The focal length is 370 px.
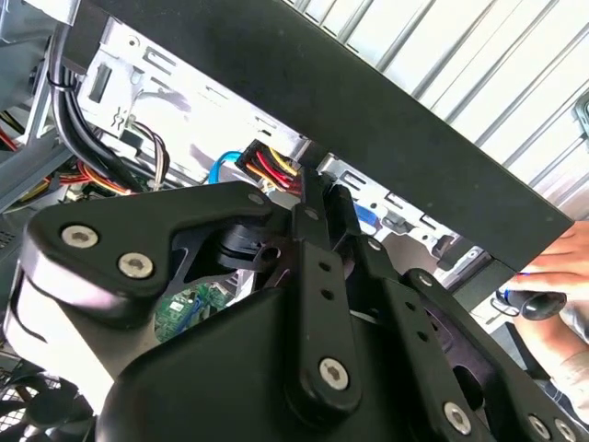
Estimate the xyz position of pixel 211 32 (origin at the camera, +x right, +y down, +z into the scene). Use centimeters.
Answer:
(-2.9, -6.4, 12.5)

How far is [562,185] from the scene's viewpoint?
0.362m

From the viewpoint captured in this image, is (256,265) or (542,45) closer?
(256,265)

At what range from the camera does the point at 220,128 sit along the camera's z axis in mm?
320

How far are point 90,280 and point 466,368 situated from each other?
99 millimetres

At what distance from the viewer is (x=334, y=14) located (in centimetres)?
27.4

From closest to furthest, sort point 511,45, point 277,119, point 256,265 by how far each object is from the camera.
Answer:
point 256,265 → point 277,119 → point 511,45

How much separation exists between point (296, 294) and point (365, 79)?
0.298 ft

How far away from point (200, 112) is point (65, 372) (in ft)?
0.894

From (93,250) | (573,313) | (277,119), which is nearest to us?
(93,250)

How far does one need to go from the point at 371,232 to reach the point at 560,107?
0.867ft

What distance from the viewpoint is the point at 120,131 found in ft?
0.839

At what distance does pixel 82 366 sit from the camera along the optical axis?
66 mm

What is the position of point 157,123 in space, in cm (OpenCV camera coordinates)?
(-11.9, -8.3, 31.7)

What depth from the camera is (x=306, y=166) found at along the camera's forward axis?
15.8cm

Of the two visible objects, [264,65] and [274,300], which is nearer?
[274,300]

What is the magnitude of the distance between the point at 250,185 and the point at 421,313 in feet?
0.209

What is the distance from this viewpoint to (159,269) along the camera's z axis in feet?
0.236

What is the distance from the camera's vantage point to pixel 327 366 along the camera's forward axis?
0.065 metres

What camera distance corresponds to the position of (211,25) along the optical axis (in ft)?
0.407

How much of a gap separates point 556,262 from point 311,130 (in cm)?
33.7

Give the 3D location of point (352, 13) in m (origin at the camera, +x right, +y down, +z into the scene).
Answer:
(0.044, -0.156, 0.274)

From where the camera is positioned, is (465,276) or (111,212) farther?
(465,276)
